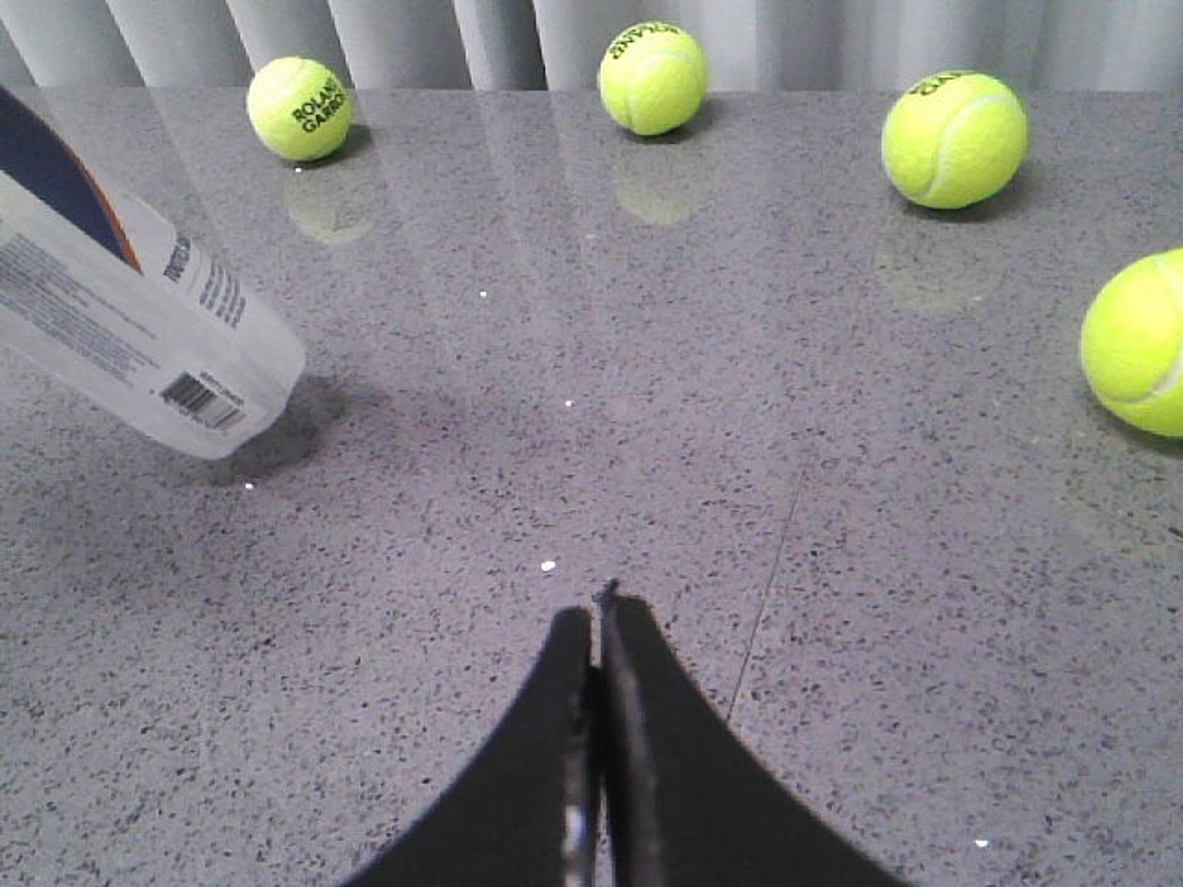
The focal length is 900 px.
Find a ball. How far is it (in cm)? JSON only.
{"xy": [954, 130], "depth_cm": 41.7}
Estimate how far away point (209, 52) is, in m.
0.812
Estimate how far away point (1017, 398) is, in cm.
35.0
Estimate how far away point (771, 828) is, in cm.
6.8
